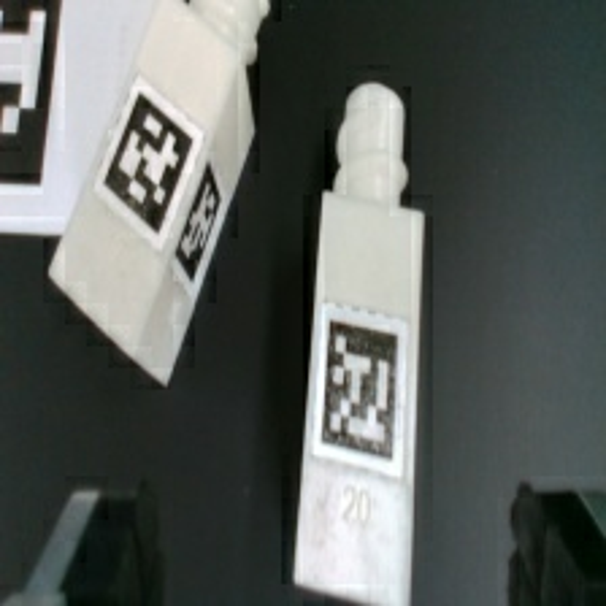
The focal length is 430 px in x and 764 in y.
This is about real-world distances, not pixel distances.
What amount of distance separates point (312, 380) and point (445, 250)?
6.4 centimetres

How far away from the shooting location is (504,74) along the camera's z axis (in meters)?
0.164

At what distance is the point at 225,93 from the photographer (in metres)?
0.131

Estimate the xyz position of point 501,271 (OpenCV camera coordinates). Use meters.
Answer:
(0.070, -0.005, 0.154)

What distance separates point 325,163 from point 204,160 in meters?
0.049

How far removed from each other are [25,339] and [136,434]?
0.149 feet

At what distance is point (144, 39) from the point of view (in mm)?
133

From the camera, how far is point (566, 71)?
0.164m

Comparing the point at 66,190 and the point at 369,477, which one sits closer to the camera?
the point at 369,477

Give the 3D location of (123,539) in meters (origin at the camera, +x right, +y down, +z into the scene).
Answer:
(-0.031, 0.023, 0.071)

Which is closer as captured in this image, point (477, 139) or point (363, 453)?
point (363, 453)

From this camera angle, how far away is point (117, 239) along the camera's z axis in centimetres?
12.5

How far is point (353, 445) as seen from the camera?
0.117 metres

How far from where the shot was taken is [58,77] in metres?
0.164

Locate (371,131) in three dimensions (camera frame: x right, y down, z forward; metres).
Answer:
(0.020, -0.029, 0.134)

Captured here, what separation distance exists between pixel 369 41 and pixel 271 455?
0.096 meters

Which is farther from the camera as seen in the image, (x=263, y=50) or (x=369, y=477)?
(x=263, y=50)

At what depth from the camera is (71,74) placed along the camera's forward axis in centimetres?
16.4

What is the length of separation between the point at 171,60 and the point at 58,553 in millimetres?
90

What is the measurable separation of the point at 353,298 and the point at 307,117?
0.057 m

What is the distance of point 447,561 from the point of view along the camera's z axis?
0.140m
